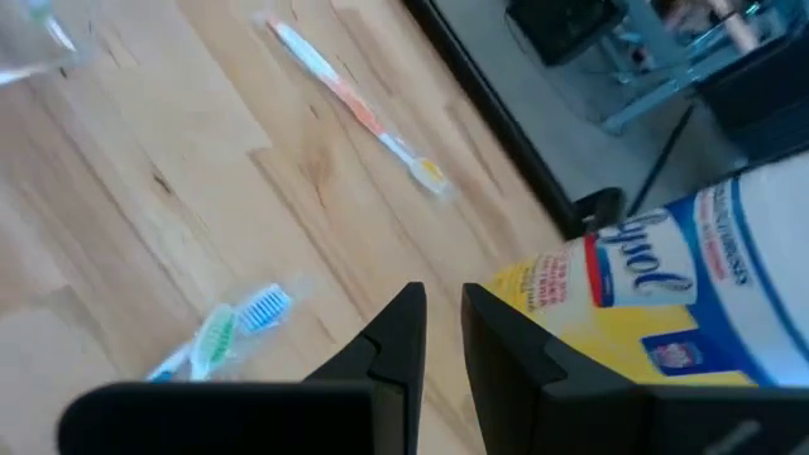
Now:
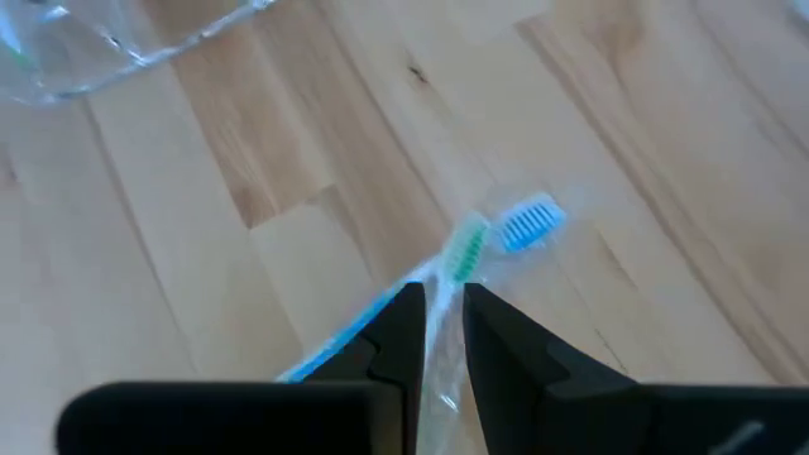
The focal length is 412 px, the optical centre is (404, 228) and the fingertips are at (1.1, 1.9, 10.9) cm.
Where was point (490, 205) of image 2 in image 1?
[233, 296]
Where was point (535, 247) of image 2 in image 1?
[271, 326]
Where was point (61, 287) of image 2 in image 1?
out of view
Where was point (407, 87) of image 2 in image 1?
[152, 194]
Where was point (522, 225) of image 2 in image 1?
[260, 310]
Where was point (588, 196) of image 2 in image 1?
[305, 285]
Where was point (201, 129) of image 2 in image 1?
out of view
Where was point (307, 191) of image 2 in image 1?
[33, 293]
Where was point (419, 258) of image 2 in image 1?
[169, 348]
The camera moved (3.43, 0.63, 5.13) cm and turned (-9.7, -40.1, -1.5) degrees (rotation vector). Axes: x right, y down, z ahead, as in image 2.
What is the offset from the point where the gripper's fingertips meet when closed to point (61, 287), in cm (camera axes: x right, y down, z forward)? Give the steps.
In image 1: out of view, so can't triangulate
Estimated depth ≈ 18.0 cm
Right of the camera ≈ -15.2 cm
Down from the camera ≈ 2.6 cm
Offset = (right, down, depth) - fingertips = (-15.2, 2.6, 18.0) - (1.1, 1.9, 10.9) = (-16.3, 0.7, 7.1) cm
Would closing now pinch that exact spot? no
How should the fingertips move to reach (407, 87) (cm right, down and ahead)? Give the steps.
In image 1: (152, 194)
Lens distortion: small
With the camera's turn undone = (152, 194) rotated by (9.7, 40.1, 1.5) degrees = (467, 127)
Parallax in x = 467 - 407 = 60 px
Pixels from centre = 467 - 404 = 63 px
Depth = (focal length · move right - pixels from centre · move ahead) / parallax = (412 · 3.43 - 63 · 5.13) / 60 = (1413.16 - 323.19) / 60 = 1089.97 / 60 = 18.2 cm
Right of the camera = (x - centre x) · depth / focal length = (407 - 404) · 18.2 / 412 = 0.1 cm
Down from the camera = (y - centre y) · depth / focal length = (87 - 228) · 18.2 / 412 = -6.2 cm
Offset = (right, down, depth) - fingertips = (0.1, -6.2, 18.2) - (1.1, 1.9, 10.9) = (-1.0, -8.1, 7.3) cm
Would closing now pinch that exact spot? no
